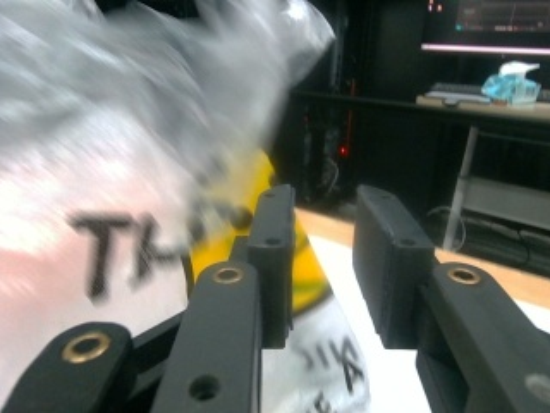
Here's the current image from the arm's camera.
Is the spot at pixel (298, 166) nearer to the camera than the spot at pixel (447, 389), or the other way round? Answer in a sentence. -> The spot at pixel (447, 389) is in front.
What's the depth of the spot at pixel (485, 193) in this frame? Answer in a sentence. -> It's 1.53 metres away.
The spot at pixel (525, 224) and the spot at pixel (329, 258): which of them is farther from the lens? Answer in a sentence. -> The farther one is the spot at pixel (525, 224).
